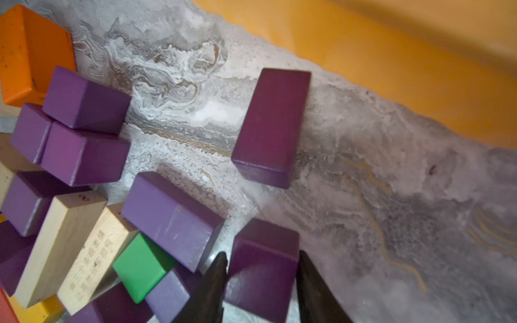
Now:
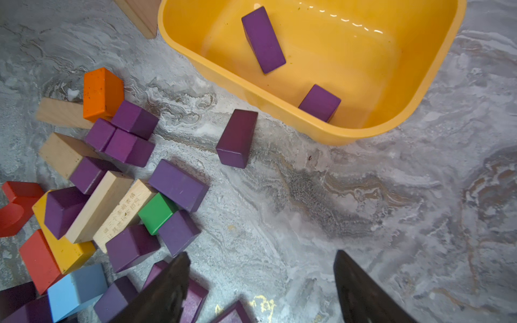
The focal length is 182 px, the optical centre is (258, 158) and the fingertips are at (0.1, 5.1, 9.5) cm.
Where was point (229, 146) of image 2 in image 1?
[258, 157]
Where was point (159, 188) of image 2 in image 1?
[139, 226]
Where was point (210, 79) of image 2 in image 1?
[211, 10]
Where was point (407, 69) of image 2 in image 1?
out of view
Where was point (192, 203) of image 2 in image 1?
[197, 255]
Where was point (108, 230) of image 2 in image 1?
[75, 286]
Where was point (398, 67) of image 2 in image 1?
out of view
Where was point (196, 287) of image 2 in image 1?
out of view
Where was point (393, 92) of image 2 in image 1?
out of view
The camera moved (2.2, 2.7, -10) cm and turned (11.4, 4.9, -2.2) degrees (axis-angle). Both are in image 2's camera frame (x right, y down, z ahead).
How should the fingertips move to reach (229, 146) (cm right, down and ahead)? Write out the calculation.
Match in image 1: (258, 157)
Lens distortion: small
With the camera's turn undone = (258, 157) rotated by (-11.4, -4.9, 2.2) degrees = (242, 193)
Parallax in y = 193 - 146 = 47 px
Pixels from centre = 193 - 158 = 35 px
Depth = (focal length * move down - pixels from centre * move ahead) / parallax = (182 * 2.7 - 35 * (-10)) / 47 = (491.4 - (-350)) / 47 = 841.4 / 47 = 17.9 cm
Right of the camera ~ -2.9 cm
Down from the camera ~ -1.0 cm
Offset = (right, down, depth) - fingertips = (-2.9, -1.0, 17.9) - (0.1, 5.1, 9.5) = (-3.0, -6.1, 8.4) cm
Between the fingers? no
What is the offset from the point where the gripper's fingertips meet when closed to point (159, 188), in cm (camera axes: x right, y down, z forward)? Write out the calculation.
Match in image 1: (139, 226)
Lens distortion: small
With the camera's turn undone = (139, 226) rotated by (-11.4, -4.9, 2.2) degrees = (97, 272)
Parallax in y = 272 - 188 = 84 px
Pixels from centre = 272 - 158 = 114 px
Depth = (focal length * move down - pixels from centre * move ahead) / parallax = (182 * 2.7 - 114 * (-10)) / 84 = (491.4 - (-1140)) / 84 = 1631.4 / 84 = 19.4 cm
Right of the camera ~ -10.6 cm
Down from the camera ~ 3.0 cm
Offset = (right, down, depth) - fingertips = (-10.6, 3.0, 19.4) - (0.1, 5.1, 9.5) = (-10.7, -2.1, 9.9) cm
Between the fingers? no
